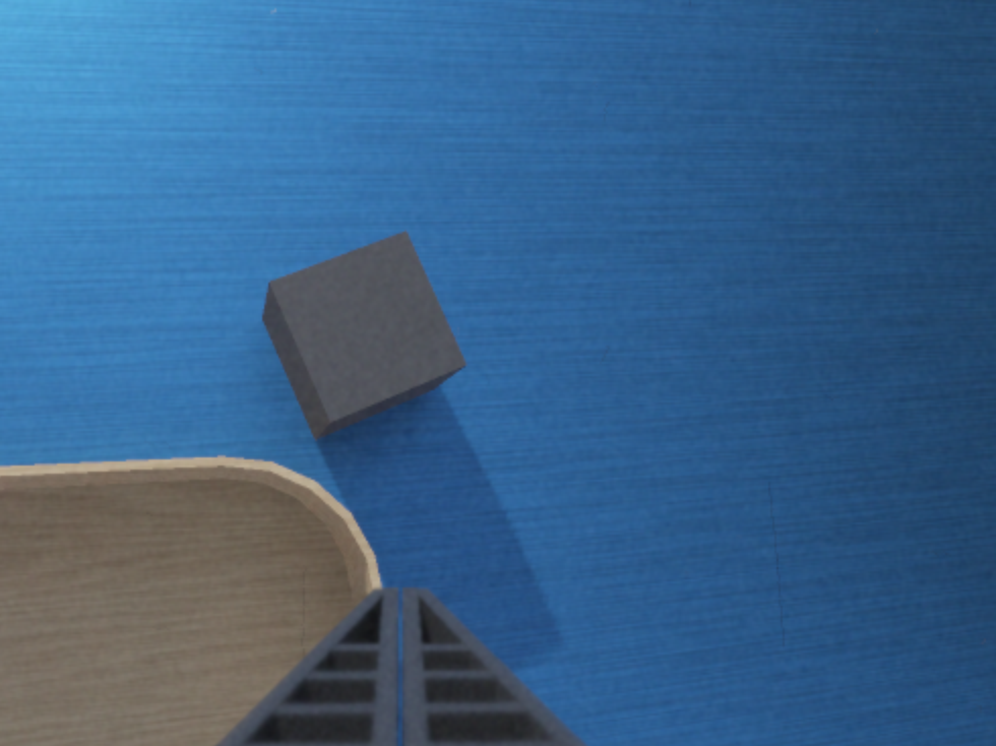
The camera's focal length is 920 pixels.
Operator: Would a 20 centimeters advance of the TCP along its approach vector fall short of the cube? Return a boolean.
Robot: False
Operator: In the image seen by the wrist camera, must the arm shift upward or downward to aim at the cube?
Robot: Up.
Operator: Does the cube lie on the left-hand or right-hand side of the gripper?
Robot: Left.
